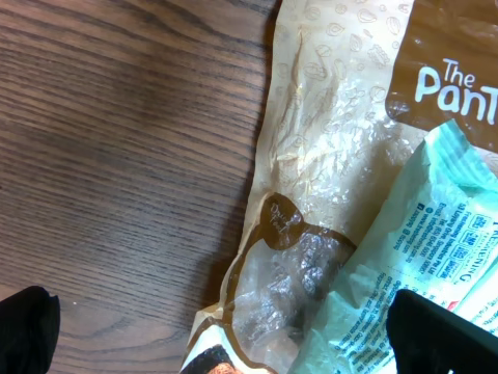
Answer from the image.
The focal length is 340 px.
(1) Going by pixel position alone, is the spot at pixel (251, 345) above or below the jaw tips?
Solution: In the 2D image, the spot at pixel (251, 345) is below the jaw tips.
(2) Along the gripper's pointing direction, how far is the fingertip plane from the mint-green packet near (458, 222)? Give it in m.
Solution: 0.006 m more.
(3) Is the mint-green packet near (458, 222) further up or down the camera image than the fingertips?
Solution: In the camera image, the mint-green packet near (458, 222) appears further up.
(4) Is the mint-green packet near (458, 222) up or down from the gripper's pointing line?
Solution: It's up.
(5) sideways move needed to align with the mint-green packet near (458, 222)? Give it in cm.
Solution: 6.7 cm to the right, approximately.
